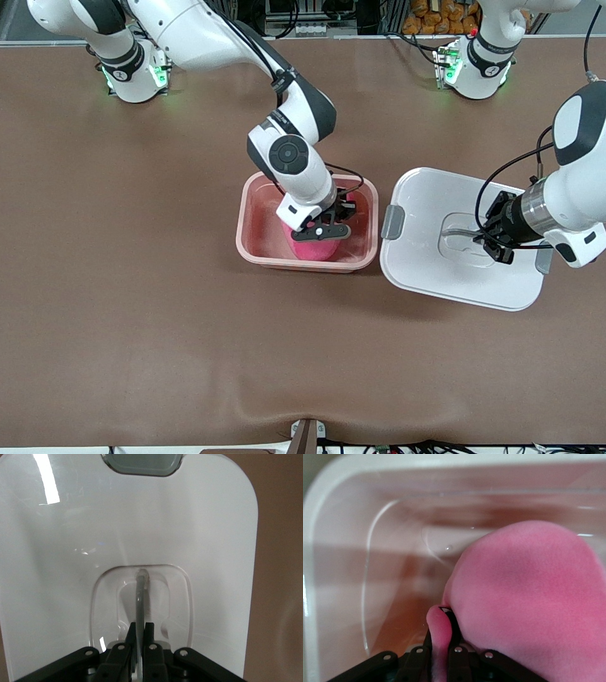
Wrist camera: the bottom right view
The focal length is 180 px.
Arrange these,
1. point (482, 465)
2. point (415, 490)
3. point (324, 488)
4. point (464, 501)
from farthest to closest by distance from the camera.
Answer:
point (464, 501) → point (415, 490) → point (324, 488) → point (482, 465)

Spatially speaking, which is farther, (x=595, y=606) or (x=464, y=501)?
(x=464, y=501)

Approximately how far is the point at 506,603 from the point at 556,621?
3.1cm

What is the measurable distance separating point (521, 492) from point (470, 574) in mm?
66

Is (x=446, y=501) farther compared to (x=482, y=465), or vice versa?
(x=446, y=501)

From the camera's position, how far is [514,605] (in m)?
0.12

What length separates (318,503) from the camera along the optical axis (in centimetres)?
10.9

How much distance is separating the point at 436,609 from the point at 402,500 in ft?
0.30

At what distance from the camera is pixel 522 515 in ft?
0.60

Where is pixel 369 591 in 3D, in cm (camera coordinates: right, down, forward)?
(-8.2, 2.2, 17.4)

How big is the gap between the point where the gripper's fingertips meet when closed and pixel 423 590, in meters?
0.09

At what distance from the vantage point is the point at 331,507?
11.4cm

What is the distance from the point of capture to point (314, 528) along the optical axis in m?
0.12

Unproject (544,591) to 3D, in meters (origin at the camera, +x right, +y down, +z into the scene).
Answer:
(0.056, 0.015, 0.115)

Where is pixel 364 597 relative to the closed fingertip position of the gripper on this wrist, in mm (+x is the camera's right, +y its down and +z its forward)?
(-74, -33, 6)

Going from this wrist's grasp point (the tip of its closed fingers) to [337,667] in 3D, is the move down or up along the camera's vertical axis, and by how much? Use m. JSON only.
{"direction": "down", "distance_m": 0.021}

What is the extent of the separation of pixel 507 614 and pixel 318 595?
0.13 meters

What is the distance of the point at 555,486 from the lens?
10.8 centimetres

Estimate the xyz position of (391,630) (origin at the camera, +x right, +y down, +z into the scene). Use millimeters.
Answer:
(-74, 71, 212)

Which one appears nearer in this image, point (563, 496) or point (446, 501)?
point (563, 496)

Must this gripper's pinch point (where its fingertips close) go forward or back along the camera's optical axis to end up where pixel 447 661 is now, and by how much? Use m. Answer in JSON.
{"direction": "back", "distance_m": 0.054}

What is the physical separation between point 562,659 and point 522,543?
0.242 feet

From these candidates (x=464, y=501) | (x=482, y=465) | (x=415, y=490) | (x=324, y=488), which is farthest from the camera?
(x=464, y=501)

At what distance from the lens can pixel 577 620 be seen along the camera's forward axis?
0.11 m

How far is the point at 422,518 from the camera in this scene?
207 mm

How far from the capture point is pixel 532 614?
113 millimetres

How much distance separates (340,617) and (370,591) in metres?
0.04
